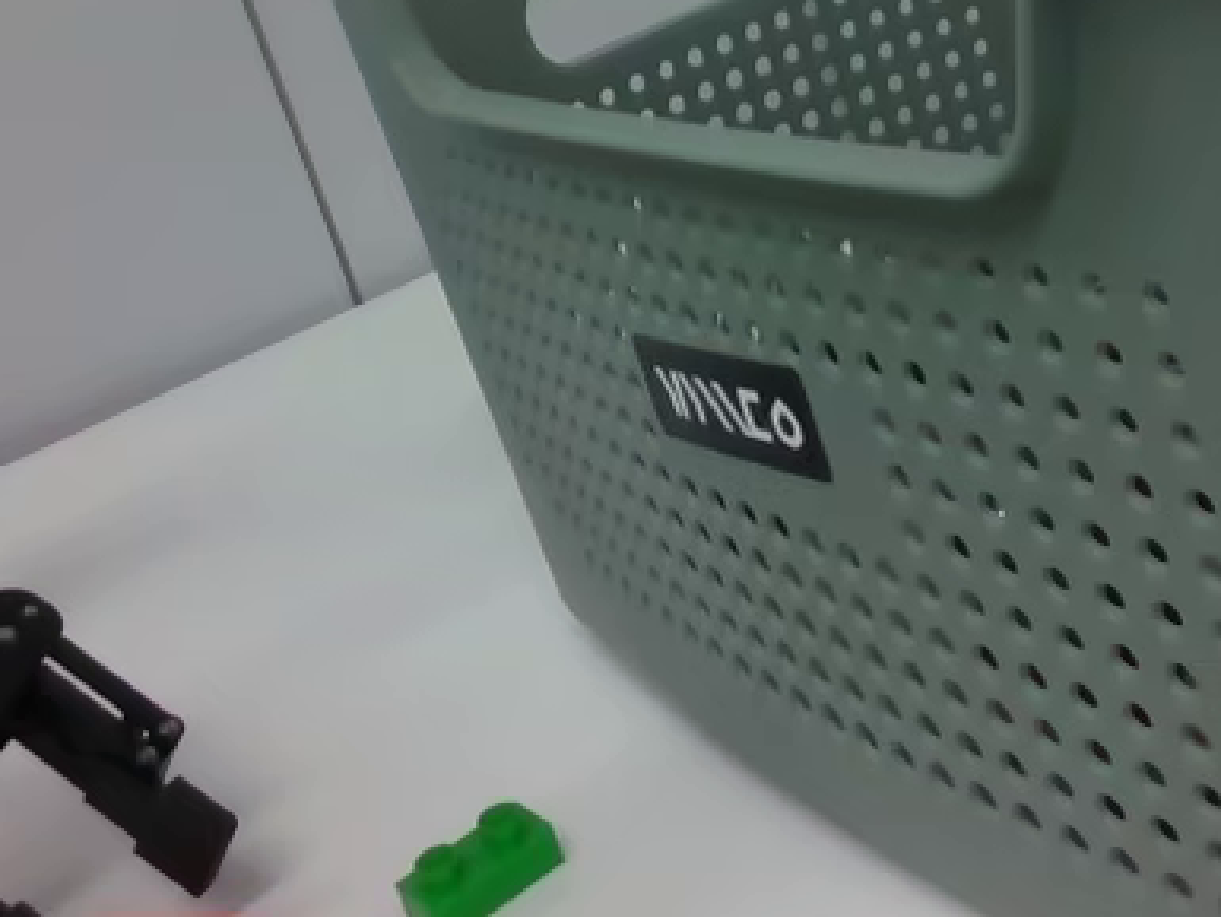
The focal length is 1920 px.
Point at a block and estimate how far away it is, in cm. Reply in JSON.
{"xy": [464, 880], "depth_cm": 40.1}
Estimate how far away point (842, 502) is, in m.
0.329
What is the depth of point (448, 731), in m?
0.473
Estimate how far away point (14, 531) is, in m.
0.677
